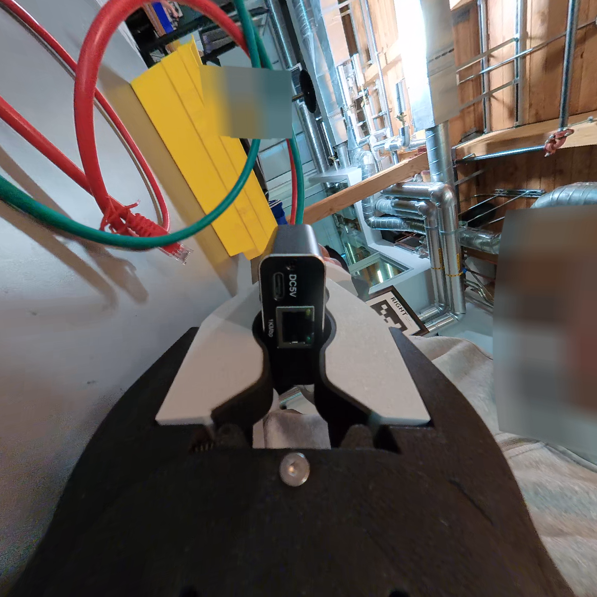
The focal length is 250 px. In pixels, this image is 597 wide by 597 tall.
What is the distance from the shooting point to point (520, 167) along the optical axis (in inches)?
102.00

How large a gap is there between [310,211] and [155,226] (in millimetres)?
2979

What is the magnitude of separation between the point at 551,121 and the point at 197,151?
10.374 feet

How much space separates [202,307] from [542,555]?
8.93 inches

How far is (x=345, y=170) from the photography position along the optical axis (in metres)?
4.55

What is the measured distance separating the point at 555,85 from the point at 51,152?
3418 millimetres

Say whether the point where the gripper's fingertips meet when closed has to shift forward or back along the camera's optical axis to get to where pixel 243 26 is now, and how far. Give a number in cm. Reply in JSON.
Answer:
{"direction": "back", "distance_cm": 3.4}

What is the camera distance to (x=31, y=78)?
0.14 m

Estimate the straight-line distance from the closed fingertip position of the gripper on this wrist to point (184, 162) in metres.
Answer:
0.35

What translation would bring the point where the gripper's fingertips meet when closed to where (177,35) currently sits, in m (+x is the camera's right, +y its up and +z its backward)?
(-0.437, 0.944, -0.764)

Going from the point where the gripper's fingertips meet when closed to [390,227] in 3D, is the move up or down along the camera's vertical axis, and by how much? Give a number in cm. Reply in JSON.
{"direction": "up", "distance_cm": 109.3}

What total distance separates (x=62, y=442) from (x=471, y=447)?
0.366ft

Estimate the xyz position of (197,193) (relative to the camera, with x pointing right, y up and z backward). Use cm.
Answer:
(-16.1, 16.8, -40.2)

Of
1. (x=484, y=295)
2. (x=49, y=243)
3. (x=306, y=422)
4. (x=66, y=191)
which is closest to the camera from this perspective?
(x=49, y=243)

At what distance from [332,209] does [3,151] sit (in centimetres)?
308.2

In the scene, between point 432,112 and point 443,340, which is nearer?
point 443,340

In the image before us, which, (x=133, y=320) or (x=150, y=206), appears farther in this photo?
(x=150, y=206)

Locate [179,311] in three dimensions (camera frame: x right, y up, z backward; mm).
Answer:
(-86, -9, -181)

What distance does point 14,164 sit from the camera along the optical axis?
0.338 ft

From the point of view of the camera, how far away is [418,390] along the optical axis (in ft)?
0.23

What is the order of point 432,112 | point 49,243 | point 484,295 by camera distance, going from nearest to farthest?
1. point 49,243
2. point 432,112
3. point 484,295

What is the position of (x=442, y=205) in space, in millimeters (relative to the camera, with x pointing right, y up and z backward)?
(1420, 914, -2474)

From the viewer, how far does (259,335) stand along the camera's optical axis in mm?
96

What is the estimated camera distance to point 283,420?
0.30m

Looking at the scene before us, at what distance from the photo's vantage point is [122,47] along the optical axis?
39.7cm

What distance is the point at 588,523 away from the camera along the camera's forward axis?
0.22 meters

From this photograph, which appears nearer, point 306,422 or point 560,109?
point 306,422
